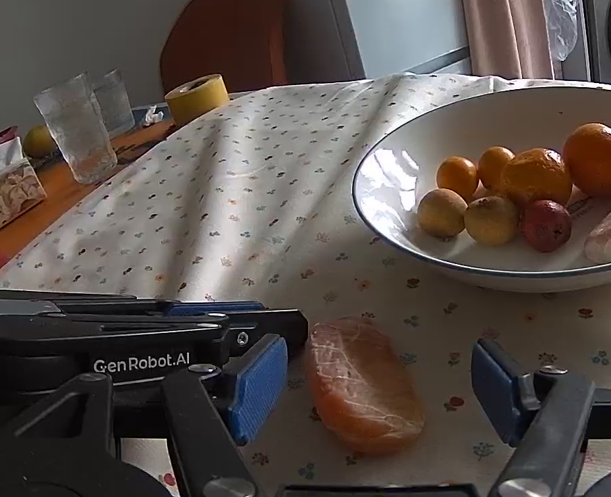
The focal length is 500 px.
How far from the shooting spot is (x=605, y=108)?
0.278 metres

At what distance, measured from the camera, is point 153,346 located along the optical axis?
14.3 cm

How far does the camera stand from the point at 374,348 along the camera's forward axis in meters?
0.203

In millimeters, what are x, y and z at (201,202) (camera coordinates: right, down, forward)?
(-82, -35, 387)

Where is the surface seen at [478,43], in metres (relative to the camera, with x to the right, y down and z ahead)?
(0.418, -0.508, 1.117)

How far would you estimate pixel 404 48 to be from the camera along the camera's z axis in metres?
1.067

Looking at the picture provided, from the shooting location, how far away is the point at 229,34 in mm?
1178

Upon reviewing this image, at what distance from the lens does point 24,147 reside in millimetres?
800

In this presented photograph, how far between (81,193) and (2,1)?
3.031 feet

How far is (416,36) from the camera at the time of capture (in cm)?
106.9

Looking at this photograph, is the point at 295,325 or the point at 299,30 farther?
the point at 299,30

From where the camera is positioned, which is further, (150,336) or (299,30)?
(299,30)

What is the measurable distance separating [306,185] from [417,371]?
0.204m

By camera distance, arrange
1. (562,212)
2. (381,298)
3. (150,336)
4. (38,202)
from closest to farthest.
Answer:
(150,336) < (562,212) < (381,298) < (38,202)

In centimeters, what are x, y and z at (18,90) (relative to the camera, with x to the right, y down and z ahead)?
(-79.1, -40.7, 115.3)

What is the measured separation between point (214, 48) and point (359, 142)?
3.099 feet

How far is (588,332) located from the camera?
0.607ft

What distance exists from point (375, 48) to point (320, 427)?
99.0 cm

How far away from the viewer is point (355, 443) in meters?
0.173

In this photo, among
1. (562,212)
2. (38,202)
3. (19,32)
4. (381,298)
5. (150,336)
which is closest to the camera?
(150,336)

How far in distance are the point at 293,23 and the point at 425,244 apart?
3.469 ft

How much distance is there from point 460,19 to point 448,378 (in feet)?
3.748

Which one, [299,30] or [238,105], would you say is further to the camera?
[299,30]
